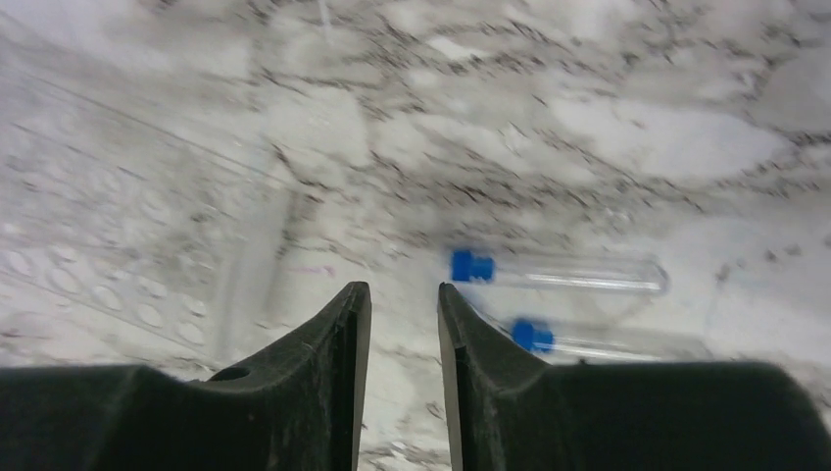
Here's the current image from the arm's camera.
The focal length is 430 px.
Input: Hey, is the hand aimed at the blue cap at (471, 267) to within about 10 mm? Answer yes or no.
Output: no
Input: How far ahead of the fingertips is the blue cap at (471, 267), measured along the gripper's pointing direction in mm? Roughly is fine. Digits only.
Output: 18
